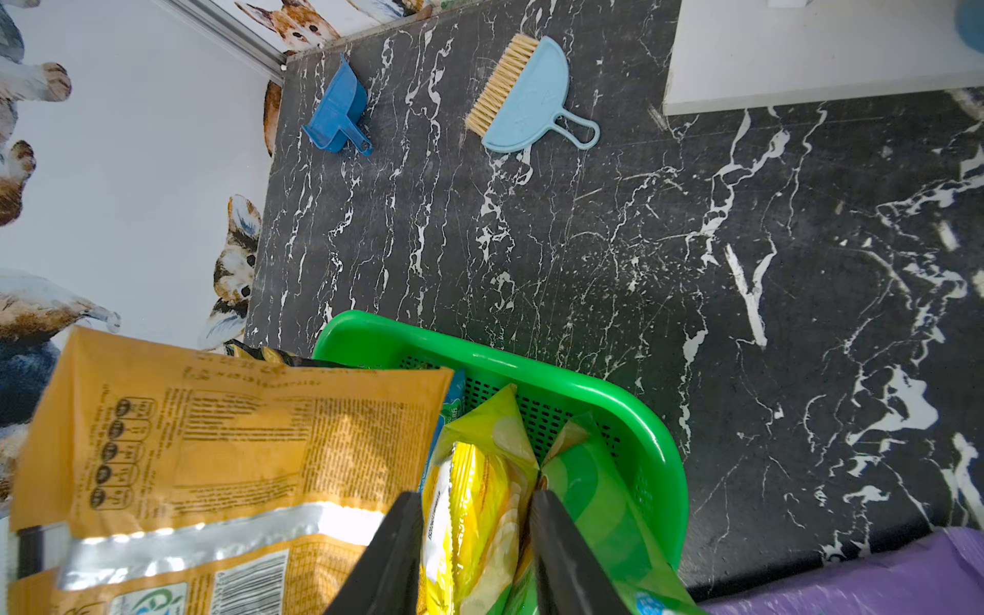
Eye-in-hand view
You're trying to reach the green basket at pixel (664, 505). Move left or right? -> Right.
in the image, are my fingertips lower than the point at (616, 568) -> No.
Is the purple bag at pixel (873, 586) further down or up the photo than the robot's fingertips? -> Down.
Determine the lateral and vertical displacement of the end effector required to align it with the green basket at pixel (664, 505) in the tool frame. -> 4.6 inches right and 4.4 inches down.
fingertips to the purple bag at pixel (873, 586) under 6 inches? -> No.
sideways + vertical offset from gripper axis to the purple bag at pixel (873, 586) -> 10.0 inches right and 6.2 inches down.
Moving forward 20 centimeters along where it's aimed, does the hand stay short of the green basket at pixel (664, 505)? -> No.
